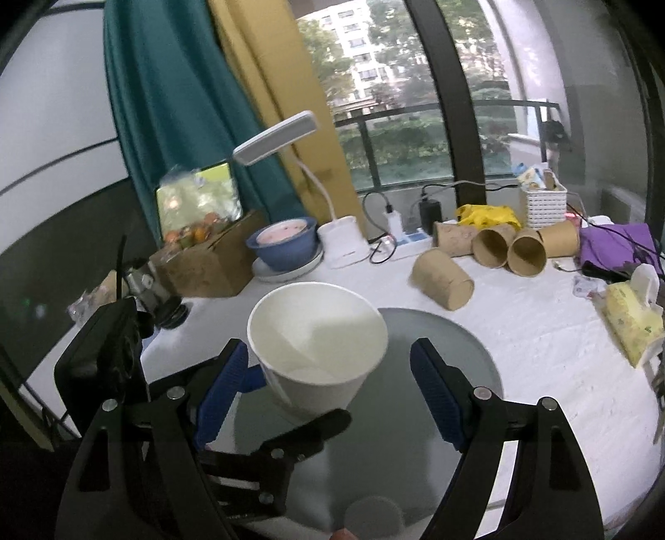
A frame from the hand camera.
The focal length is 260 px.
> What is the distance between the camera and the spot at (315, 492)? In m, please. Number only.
0.175
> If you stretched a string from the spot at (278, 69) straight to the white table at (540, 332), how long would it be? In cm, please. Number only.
63.5
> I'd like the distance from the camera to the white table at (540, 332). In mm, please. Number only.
242
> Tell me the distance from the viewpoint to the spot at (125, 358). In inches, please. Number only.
3.9
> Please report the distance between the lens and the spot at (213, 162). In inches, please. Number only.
24.2
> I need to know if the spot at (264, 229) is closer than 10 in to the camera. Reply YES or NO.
NO
